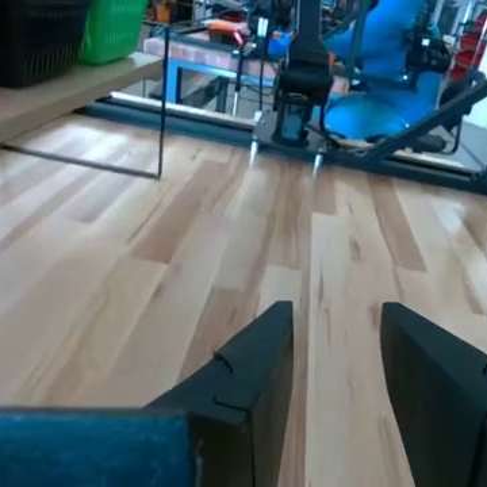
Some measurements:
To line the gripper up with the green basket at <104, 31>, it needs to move 18 cm to the left.
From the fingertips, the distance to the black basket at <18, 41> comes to 28 cm.
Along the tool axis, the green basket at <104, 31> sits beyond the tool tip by 31 cm.
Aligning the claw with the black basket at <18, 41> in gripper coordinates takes 19 cm to the left and 8 cm up.
